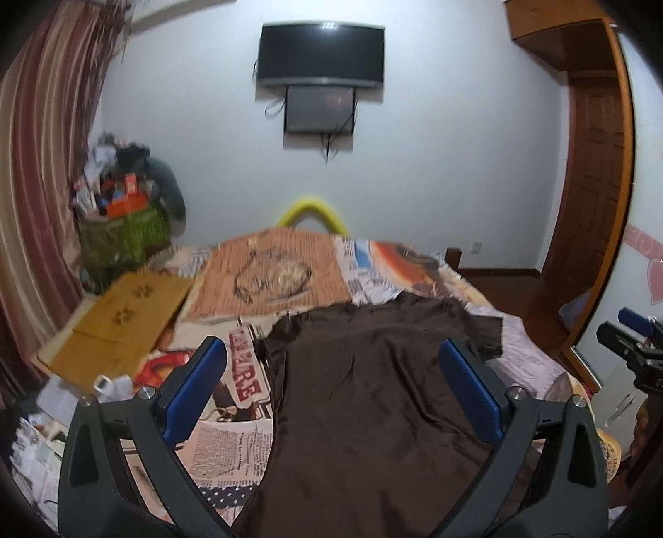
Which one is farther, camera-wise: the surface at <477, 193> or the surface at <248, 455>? The surface at <477, 193>
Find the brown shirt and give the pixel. <365, 397>
